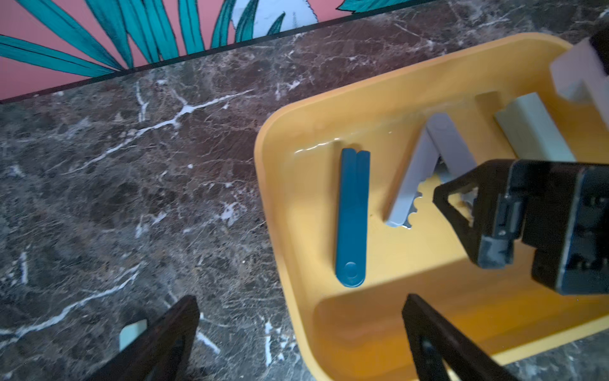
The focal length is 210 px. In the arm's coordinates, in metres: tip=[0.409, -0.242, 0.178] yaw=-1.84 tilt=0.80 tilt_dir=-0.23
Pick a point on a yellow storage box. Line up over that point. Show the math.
Yellow storage box: pixel (263, 171)
Where the gripper would land: (305, 279)
Error right in the picture ≈ -0.038 m
Error up in the picture ≈ 0.093 m
Picture right, in the arm's axes = (cos(yaw), sin(yaw)) = (cos(-1.84), sin(-1.84)) = (-0.266, -0.964)
Picture up, in the arm's axes = (-sin(yaw), cos(yaw)) = (0.964, -0.266)
Move = error right × picture right + error up × picture up = -0.038 × (-0.266, -0.964) + 0.093 × (0.964, -0.266) = (0.100, 0.012) m
New position = tip + move = (0.409, -0.242) + (0.100, 0.012) = (0.509, -0.230) m
Length of the move = √(0.100² + 0.012²) = 0.101 m
Already lined up (within 0.02 m)? 0.101 ≥ 0.02, so no
